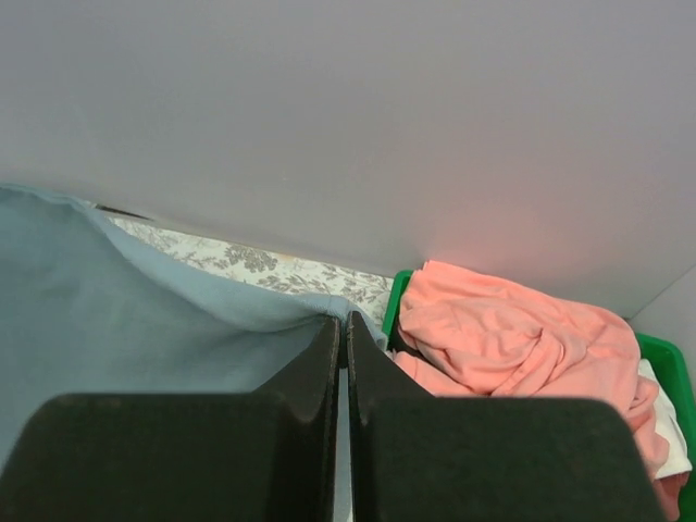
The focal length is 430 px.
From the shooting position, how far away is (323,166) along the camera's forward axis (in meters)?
0.532

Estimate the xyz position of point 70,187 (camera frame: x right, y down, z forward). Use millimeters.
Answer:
(-440, -124, 668)

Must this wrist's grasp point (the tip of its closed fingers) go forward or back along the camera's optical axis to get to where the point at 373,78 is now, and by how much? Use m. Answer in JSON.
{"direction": "forward", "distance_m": 0.284}

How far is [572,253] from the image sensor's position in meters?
0.559

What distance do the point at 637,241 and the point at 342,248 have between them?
1.264ft

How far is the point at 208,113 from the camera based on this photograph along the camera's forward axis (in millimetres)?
508

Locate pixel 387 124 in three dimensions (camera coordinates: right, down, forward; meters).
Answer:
(0.043, -0.156, 0.470)

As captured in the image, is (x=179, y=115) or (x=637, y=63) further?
(x=179, y=115)

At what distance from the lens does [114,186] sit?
64.4 cm

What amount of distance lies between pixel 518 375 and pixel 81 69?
59.7 centimetres

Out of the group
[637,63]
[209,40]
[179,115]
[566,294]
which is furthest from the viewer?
[566,294]

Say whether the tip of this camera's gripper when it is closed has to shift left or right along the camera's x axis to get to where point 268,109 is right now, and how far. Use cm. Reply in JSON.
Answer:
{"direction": "left", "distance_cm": 9.0}

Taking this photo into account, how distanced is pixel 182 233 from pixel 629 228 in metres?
0.609

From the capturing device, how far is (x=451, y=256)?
60.6cm

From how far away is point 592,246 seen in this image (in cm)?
54.3

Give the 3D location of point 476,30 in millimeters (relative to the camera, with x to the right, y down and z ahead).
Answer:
(115, -211, 380)

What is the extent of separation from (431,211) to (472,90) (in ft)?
0.545

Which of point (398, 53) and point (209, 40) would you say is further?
point (209, 40)

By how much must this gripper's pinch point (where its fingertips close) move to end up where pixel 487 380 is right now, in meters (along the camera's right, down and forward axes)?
(0.142, 0.096, 0.280)

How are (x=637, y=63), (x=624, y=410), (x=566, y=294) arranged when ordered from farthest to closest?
1. (x=566, y=294)
2. (x=624, y=410)
3. (x=637, y=63)

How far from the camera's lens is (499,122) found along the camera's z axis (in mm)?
442

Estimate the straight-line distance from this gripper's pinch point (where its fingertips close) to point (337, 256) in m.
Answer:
0.498

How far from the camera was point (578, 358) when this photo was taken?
0.442m

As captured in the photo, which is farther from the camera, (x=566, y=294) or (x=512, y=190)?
(x=566, y=294)

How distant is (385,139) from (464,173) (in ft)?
0.332

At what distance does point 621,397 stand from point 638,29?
33.5 cm

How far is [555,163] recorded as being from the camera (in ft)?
1.525
